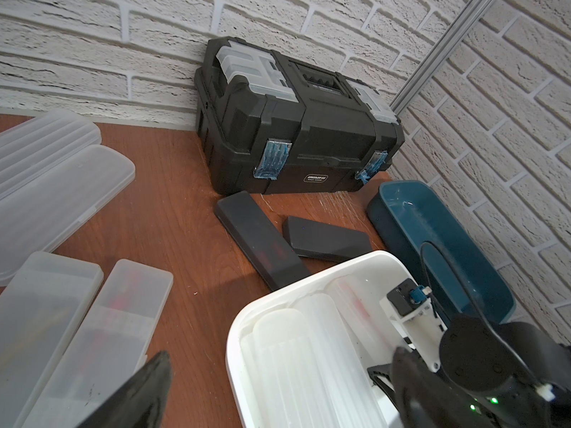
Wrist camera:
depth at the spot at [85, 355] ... 23.9 cm
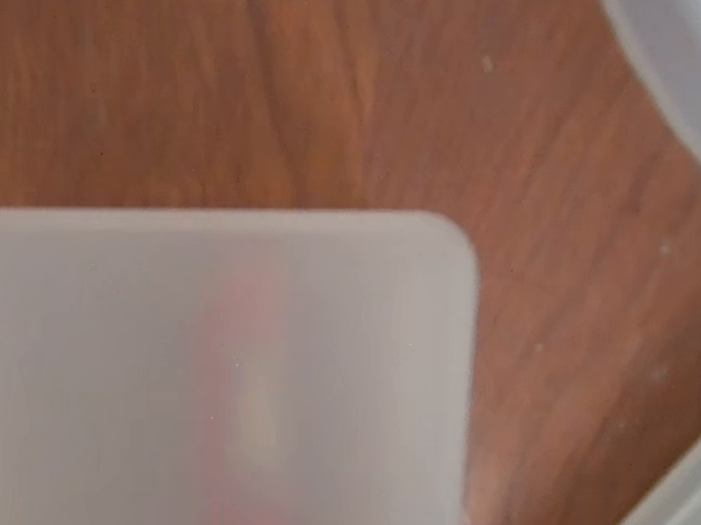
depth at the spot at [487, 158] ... 10.4 cm
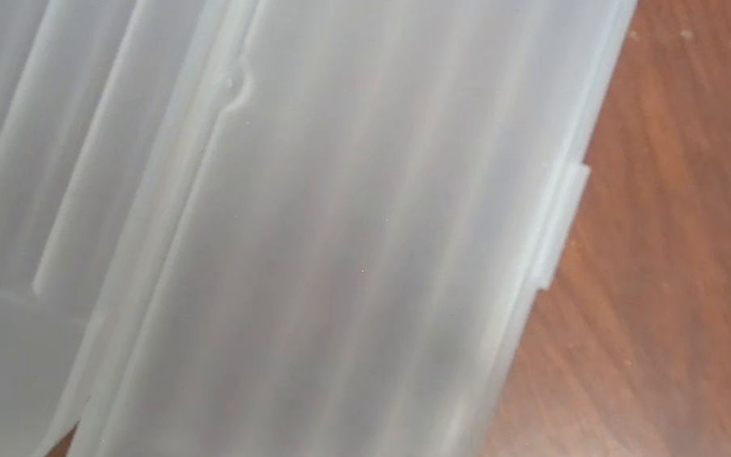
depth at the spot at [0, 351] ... 10.7 cm
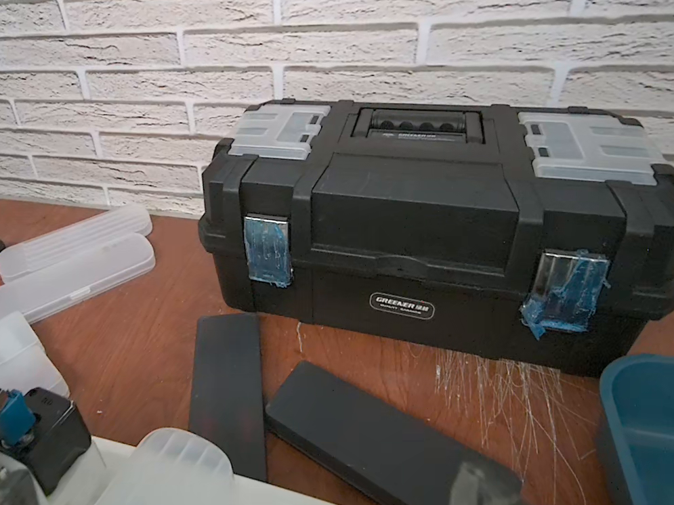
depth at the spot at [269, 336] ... 50.5 cm
